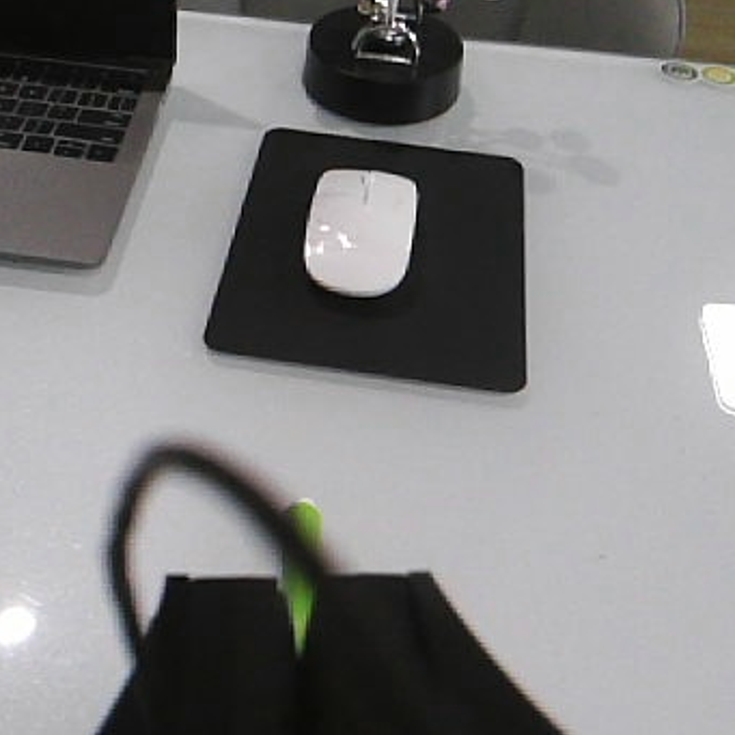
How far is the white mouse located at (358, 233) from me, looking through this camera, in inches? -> 22.6 in
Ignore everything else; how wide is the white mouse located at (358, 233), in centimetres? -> 5.7 cm
